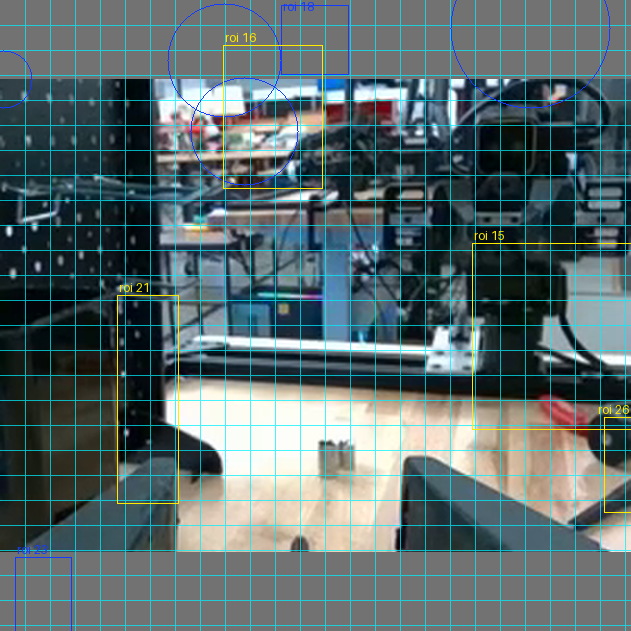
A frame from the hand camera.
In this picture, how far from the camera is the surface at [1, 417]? around 11.8 in
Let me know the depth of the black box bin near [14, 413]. around 11.9 in
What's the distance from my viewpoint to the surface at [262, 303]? around 104.8 in
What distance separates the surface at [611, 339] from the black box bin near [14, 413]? around 139.8 in
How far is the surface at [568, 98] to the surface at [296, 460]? around 14.4 in
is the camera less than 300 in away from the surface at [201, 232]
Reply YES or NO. YES
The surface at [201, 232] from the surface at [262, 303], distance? around 15.0 in
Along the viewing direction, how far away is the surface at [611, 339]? around 138.9 in
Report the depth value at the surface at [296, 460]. around 23.8 in
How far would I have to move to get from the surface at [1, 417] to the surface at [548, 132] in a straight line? around 18.2 in
